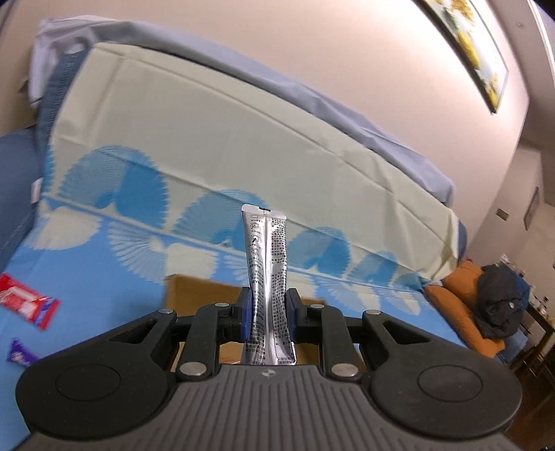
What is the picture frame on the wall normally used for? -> Displaying a picture
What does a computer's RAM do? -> Temporarily holds data in use
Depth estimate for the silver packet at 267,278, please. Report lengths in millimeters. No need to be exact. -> 159
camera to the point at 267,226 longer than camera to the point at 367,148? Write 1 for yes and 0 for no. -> 0
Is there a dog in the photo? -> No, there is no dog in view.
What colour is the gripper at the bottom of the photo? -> Black
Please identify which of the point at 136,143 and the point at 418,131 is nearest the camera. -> point at 136,143
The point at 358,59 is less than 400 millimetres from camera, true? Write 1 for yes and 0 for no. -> 0
